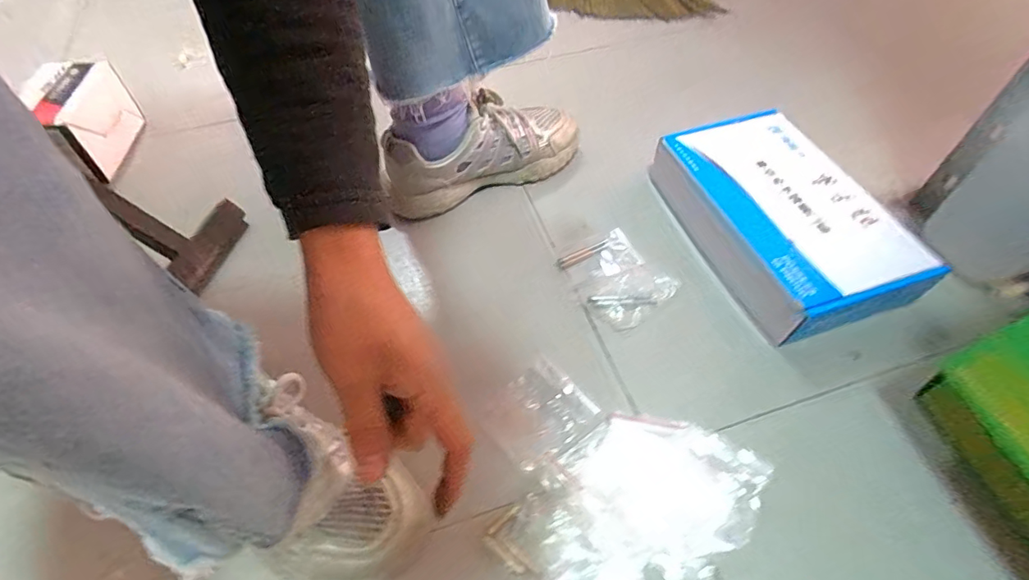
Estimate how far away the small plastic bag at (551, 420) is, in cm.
41.1
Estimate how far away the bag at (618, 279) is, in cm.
49.4
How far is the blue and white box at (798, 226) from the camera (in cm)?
50.8
